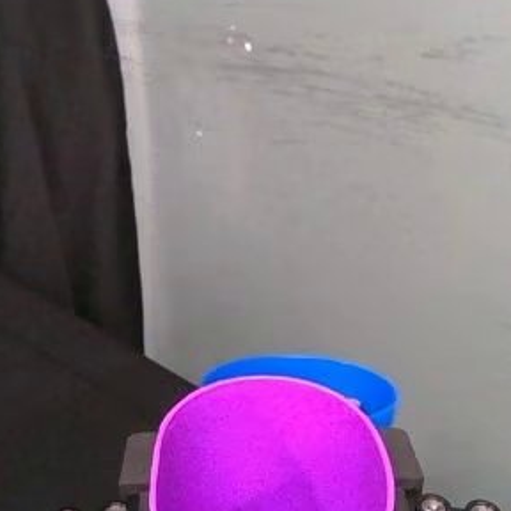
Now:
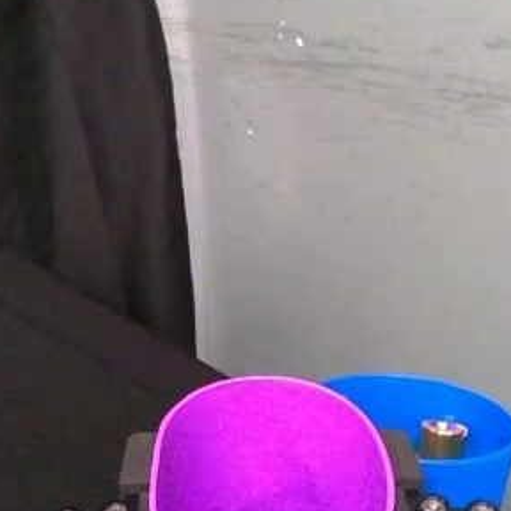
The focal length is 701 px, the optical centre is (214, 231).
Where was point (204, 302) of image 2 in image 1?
[153, 301]
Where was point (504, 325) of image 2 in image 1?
[439, 324]
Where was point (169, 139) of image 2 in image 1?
[119, 138]
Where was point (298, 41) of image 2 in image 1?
[247, 46]
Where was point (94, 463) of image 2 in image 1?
[36, 454]
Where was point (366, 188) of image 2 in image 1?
[310, 191]
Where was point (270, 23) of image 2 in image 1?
[220, 28]
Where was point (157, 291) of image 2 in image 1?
[105, 290]
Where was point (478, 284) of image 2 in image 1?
[414, 285]
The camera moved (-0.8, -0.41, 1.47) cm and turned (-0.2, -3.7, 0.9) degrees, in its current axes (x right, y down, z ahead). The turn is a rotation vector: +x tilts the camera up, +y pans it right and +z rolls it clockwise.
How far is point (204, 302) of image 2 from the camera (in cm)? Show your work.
Same point in image 1: (153, 301)
Lens distortion: small
Without the rotation = (153, 301) rotated by (0.2, 3.7, -0.9) degrees = (200, 299)
Parallax in x = 200 - 204 = -4 px, too small to triangulate
Depth by eye: about 102.6 cm
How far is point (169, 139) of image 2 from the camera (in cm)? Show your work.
Same point in image 1: (119, 138)
Lens distortion: small
Without the rotation = (119, 138) rotated by (0.2, 3.7, -0.9) degrees = (163, 137)
Parallax in x = 163 - 169 = -6 px, too small to triangulate
Depth by eye: about 87.5 cm
